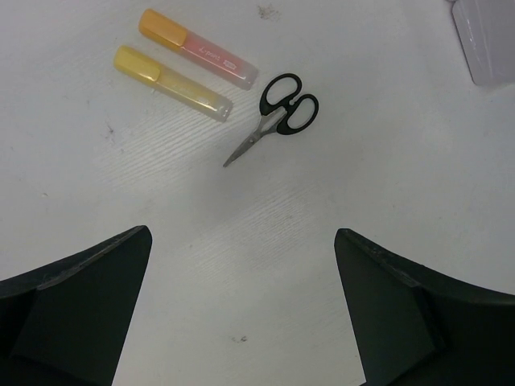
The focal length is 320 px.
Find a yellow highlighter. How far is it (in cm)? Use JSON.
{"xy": [131, 62], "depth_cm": 29.1}
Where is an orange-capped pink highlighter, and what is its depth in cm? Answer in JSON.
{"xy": [156, 26], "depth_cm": 28.6}
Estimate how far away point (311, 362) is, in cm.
38.6
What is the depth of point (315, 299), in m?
0.37
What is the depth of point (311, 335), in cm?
37.9
